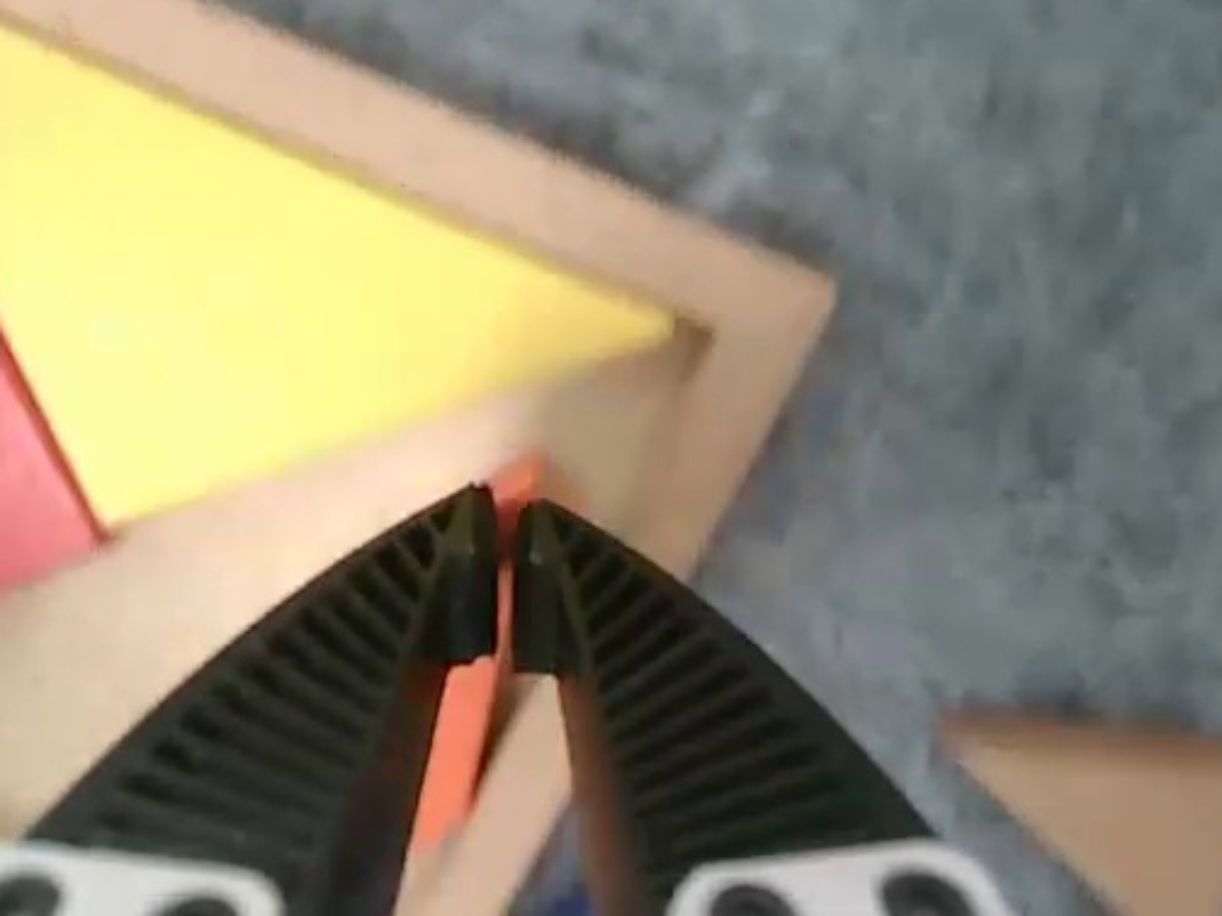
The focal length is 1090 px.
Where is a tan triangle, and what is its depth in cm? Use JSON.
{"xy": [1143, 807], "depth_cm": 13.1}
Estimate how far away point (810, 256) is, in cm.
12.6
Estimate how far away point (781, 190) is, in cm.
12.4
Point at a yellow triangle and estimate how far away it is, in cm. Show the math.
Location: (224, 314)
Edges: (89, 500), (247, 137)
Apparent span = sqrt((247 - 89)**2 + (500 - 137)**2) = 396 px
True span ~ 4.5 cm
Depth = focal length * true span / apparent span = 1090 * 4.5 / 396 = 12.4 cm
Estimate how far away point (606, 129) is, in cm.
12.3
